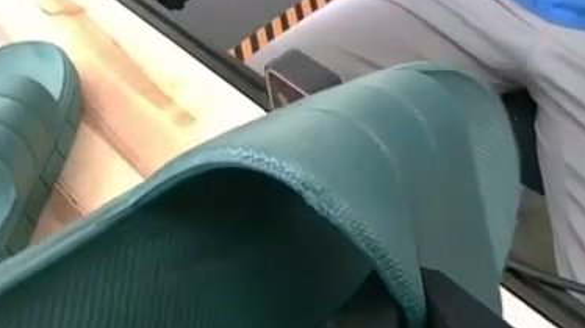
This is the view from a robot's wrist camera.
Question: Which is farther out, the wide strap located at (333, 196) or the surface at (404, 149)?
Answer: surface at (404, 149)

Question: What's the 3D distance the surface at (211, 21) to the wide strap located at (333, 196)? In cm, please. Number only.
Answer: 109

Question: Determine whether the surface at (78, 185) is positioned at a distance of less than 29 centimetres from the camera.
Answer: No

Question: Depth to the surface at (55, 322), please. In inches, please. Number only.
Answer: 4

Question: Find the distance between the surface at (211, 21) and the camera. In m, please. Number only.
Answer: 1.11

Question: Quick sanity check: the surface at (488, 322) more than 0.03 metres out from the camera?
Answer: Yes

